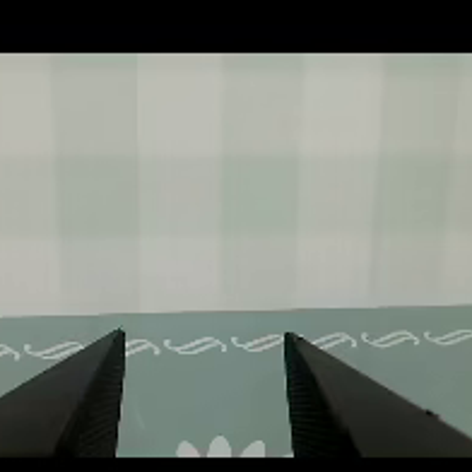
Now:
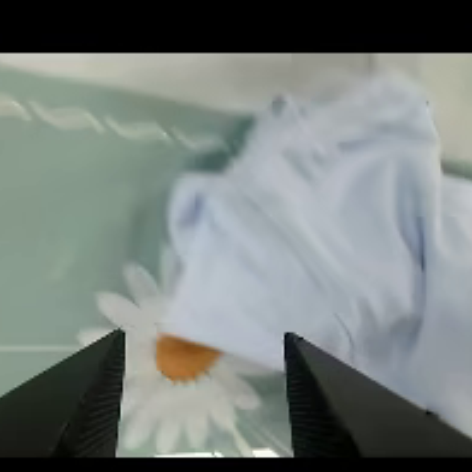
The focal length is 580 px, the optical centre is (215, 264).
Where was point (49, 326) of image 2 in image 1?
out of view
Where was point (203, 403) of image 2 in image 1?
out of view
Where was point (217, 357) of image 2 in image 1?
out of view
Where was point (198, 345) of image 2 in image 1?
out of view
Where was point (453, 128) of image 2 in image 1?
out of view
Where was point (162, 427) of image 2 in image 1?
out of view
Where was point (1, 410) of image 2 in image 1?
on the gripper
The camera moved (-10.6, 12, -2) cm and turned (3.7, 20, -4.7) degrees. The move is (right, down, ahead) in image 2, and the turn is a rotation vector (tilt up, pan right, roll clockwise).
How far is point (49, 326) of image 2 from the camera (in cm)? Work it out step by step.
Match in image 1: out of view, so can't triangulate
Depth ≈ 27.7 cm
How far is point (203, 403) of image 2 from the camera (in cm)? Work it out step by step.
Match in image 1: out of view, so can't triangulate
Depth ≈ 31.7 cm
